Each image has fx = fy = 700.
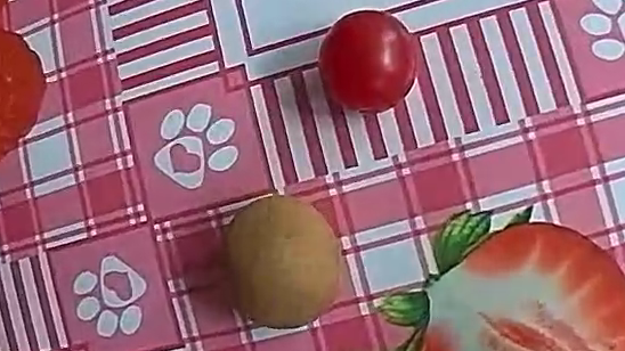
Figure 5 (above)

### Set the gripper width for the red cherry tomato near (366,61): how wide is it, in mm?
Approximately 20 mm.

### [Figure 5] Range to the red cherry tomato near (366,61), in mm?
It's roughly 134 mm from the lens.

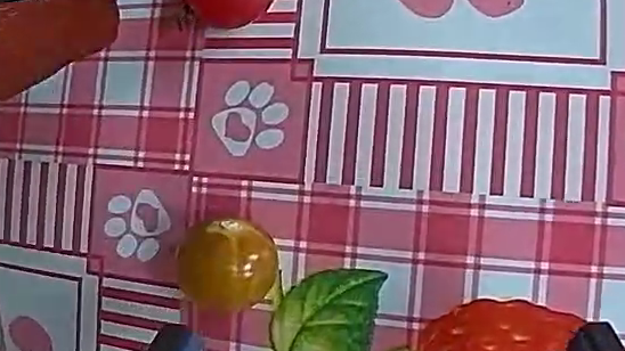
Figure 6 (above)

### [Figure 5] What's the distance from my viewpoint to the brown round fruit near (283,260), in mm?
Close to 128 mm.

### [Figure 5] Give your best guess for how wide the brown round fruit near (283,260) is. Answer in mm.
Just about 22 mm.

